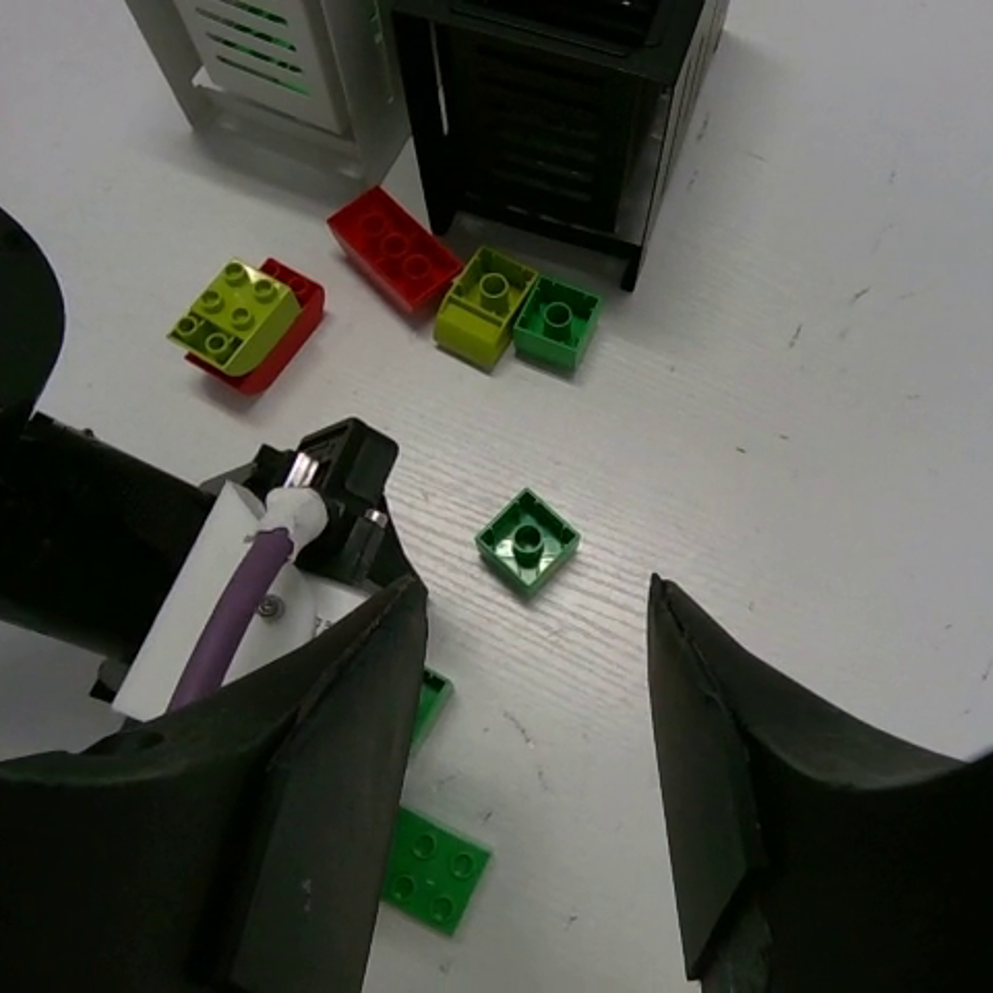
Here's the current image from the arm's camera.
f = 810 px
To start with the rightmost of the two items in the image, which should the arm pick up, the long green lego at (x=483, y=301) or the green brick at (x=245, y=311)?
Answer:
The long green lego.
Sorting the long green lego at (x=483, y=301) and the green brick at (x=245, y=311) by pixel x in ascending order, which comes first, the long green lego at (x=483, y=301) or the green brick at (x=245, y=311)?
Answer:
The green brick.
